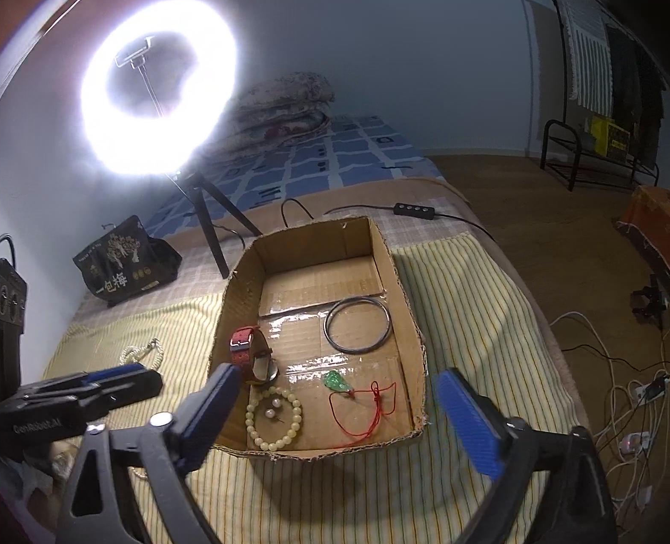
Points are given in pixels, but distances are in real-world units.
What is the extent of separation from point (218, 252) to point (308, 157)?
1.922 ft

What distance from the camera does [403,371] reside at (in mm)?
227

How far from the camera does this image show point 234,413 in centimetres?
20.2

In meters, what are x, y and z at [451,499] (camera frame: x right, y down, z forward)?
(0.094, 0.180, 0.134)

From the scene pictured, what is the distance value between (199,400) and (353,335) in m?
0.206

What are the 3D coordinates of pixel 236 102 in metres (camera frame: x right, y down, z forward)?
(-0.401, -0.705, 0.857)

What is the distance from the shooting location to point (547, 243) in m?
0.782

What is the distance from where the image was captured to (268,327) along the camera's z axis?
29.9 cm

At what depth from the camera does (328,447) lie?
0.186 metres

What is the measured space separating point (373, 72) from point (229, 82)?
53.33 inches

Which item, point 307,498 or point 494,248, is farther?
point 494,248

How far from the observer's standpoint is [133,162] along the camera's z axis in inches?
11.71

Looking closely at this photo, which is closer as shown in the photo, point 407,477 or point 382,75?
point 407,477

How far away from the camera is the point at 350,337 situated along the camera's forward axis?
26.9 centimetres

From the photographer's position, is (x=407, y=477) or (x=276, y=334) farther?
(x=276, y=334)

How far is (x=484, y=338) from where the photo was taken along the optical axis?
233mm

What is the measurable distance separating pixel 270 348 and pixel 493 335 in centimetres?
23.8

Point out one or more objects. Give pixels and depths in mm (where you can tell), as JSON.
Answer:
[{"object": "black printed bag", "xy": [125, 260], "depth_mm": 390}, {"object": "cream bead bracelet", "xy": [273, 417]}, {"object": "red-strap watch", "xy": [249, 354], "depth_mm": 214}, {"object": "white pearl necklace", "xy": [143, 354]}, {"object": "floor", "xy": [519, 230], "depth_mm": 864}, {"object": "shallow cardboard box", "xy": [413, 332], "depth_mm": 194}]
